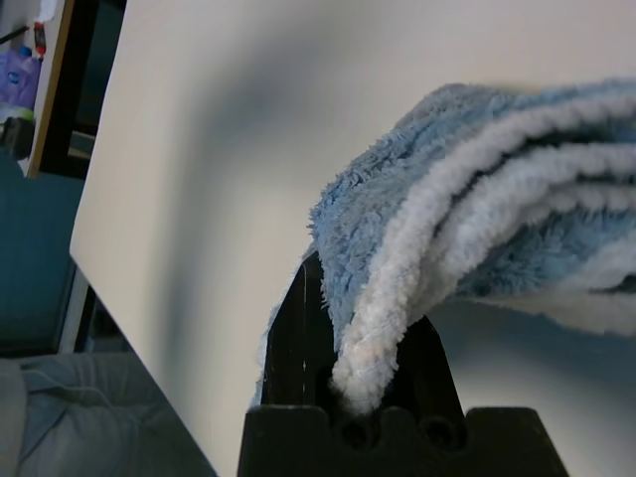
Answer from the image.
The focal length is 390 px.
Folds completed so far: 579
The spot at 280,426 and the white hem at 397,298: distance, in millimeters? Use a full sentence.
The straight-line distance between the spot at 280,426 and the white hem at 397,298 is 31 mm.
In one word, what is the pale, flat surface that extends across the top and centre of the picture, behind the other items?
Table
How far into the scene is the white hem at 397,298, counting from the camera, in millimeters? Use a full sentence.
The camera is separated from the white hem at 397,298 by 75 mm.
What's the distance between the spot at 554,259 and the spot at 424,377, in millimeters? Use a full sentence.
The distance separating the spot at 554,259 and the spot at 424,377 is roughly 46 mm.
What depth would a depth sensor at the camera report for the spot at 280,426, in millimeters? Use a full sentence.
From the look of it, the spot at 280,426 is 62 mm from the camera.
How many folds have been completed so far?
579 folds
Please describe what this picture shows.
A black gripper holds a fluffy blue cloth with white edging above a white tabletop, with a seated person's leg and part of a room visible at the left.
